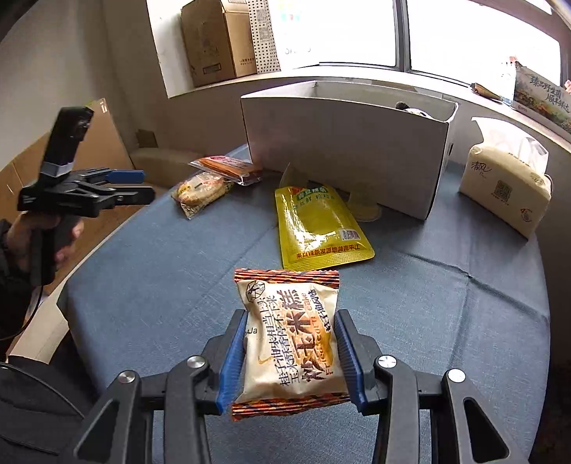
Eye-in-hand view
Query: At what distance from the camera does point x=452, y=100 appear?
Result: Roughly 30.9 cm
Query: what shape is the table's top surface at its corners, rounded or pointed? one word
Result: rounded
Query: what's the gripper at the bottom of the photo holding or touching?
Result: an orange and white striped snack packet
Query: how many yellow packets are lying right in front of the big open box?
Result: just one
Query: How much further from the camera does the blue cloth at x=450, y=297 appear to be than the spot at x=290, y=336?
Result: Roughly 6.9 cm
